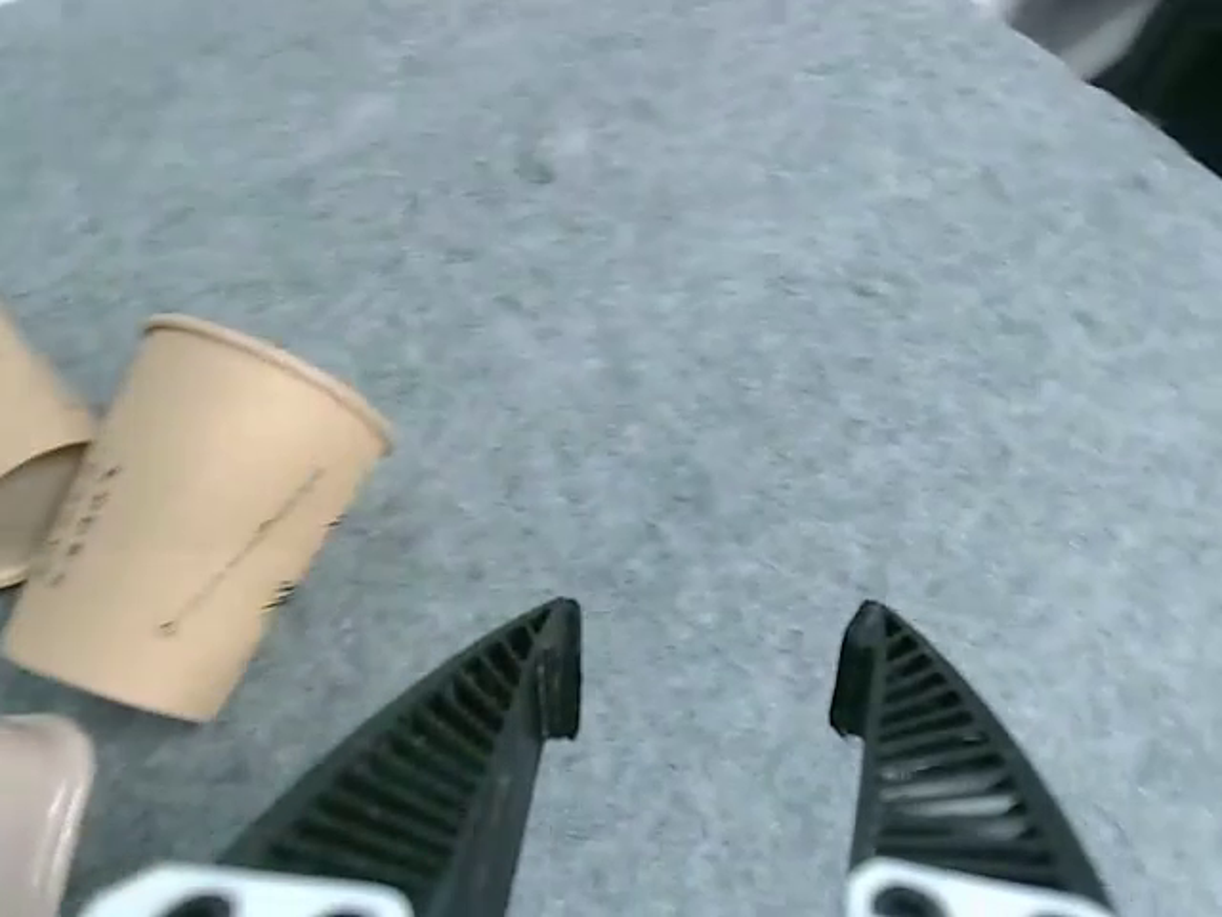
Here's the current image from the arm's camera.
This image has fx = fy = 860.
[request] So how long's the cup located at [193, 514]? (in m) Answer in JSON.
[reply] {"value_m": 0.087}
